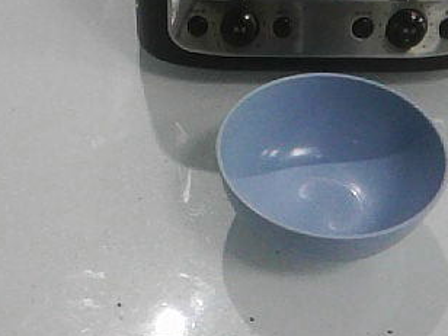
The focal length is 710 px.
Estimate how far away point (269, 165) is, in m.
0.48
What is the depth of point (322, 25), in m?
0.50
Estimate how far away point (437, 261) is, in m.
0.44
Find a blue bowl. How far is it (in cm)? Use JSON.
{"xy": [329, 154], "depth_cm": 48.0}
